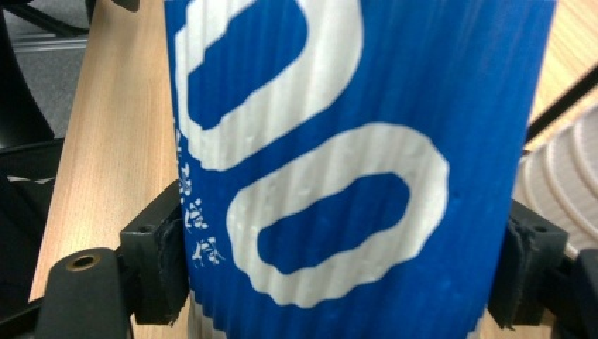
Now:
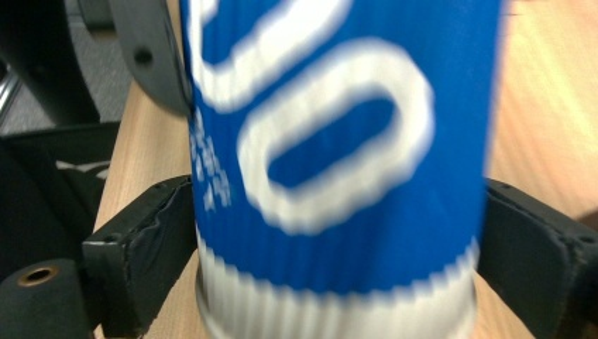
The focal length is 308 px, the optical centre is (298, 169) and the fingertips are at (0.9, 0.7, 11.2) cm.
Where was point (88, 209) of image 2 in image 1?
[39, 214]
